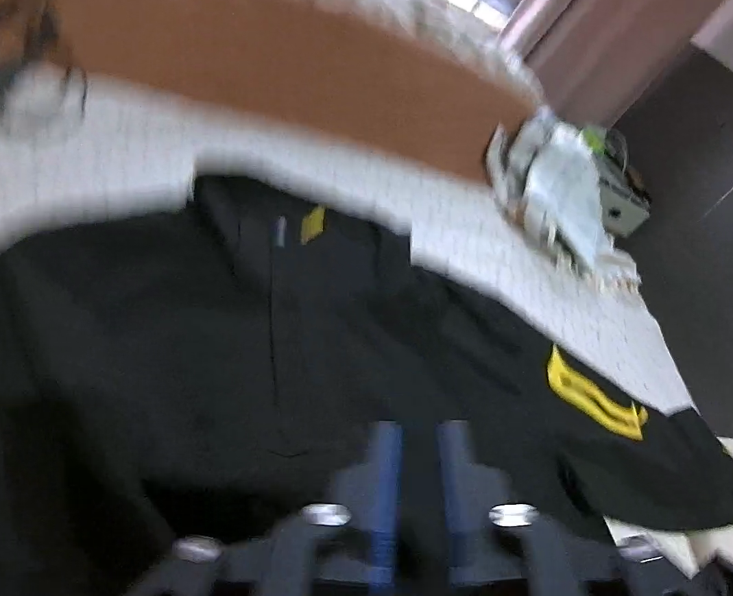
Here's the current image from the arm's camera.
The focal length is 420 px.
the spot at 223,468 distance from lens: 23.3 centimetres
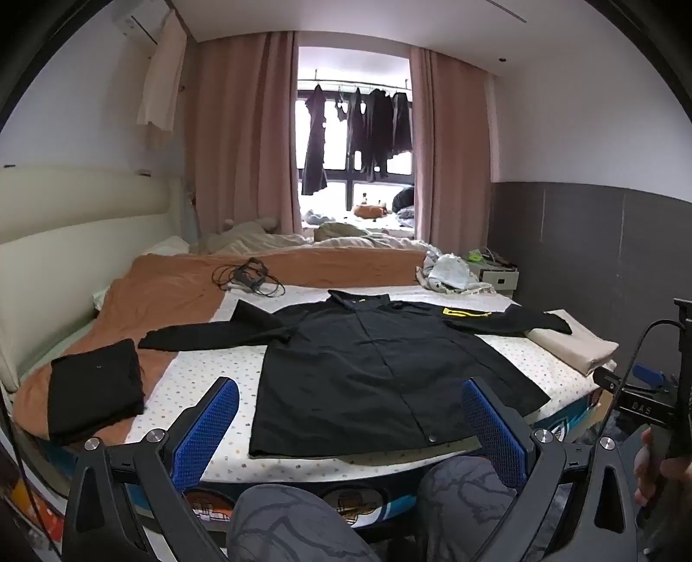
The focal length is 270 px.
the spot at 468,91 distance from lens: 155.2 centimetres
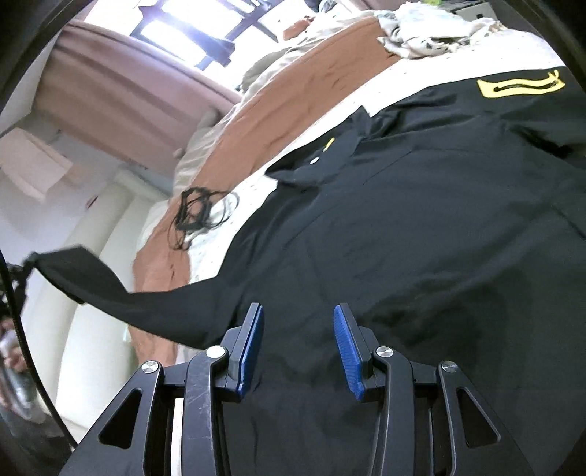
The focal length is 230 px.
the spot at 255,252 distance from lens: 36.7 centimetres
